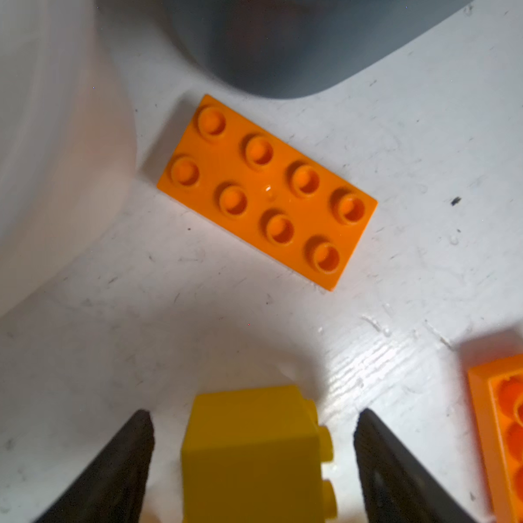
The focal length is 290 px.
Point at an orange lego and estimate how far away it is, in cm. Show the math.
Location: (268, 190)
Endpoints: (180, 140), (356, 246)
Size in pixels = √((356 − 180)² + (246 − 140)²) = 205 px
Real size ≈ 6.3 cm
Depth = focal length × real size / size in pixels = 290 × 6.3 / 205 = 8.9 cm
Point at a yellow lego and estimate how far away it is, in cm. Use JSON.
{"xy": [252, 452], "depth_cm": 8.0}
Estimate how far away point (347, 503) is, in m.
0.114
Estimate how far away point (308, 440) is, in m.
0.081
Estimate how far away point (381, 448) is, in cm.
7.7
